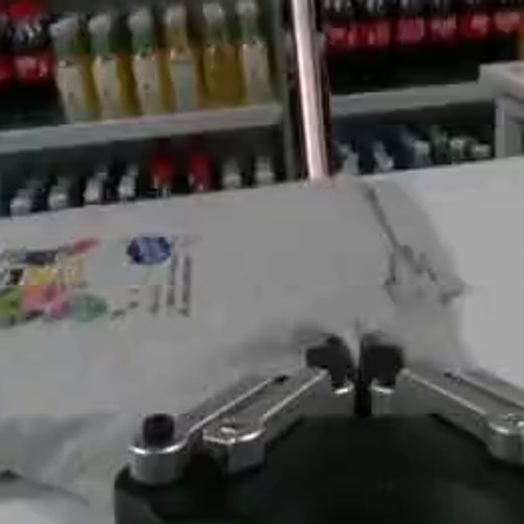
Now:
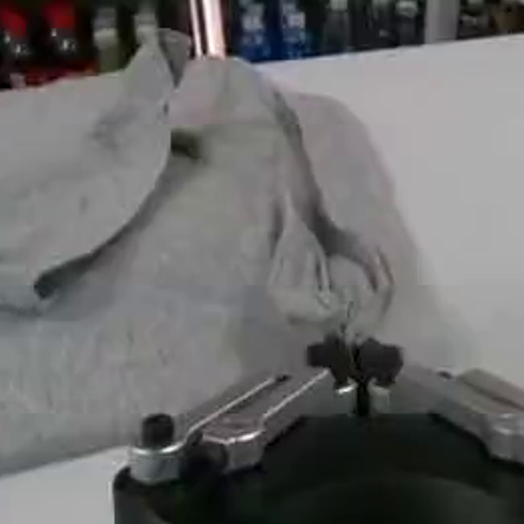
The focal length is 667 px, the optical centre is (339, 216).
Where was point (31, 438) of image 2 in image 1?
[251, 340]
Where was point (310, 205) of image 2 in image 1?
[398, 246]
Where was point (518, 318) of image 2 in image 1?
out of view
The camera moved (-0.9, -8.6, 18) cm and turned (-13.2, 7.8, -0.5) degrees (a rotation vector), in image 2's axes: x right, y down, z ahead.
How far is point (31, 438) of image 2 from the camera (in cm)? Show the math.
Match in image 1: (251, 340)
Lens distortion: small
With the camera's turn undone = (251, 340) rotated by (13.2, -7.8, 0.5) degrees = (158, 185)
Disparity in y = 185 - 438 = -253 px
Pixels from centre = 185 - 216 = -31 px
Depth = (focal length * move down - pixels from centre * move ahead) / disparity = (667 * (-8.6) - (-31) * 18) / (-253) = (-5736.2 - (-558)) / (-253) = -5178.2 / (-253) = 20.5 cm
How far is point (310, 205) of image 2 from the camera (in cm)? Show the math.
Match in image 1: (398, 246)
Lens distortion: small
With the camera's turn undone = (398, 246) rotated by (13.2, -7.8, 0.5) degrees = (307, 91)
Disparity in y = 91 - 205 = -114 px
Pixels from centre = 91 - 216 = -125 px
Depth = (focal length * move down - pixels from centre * move ahead) / disparity = (667 * (-8.6) - (-125) * 18) / (-114) = (-5736.2 - (-2250)) / (-114) = -3486.2 / (-114) = 30.6 cm
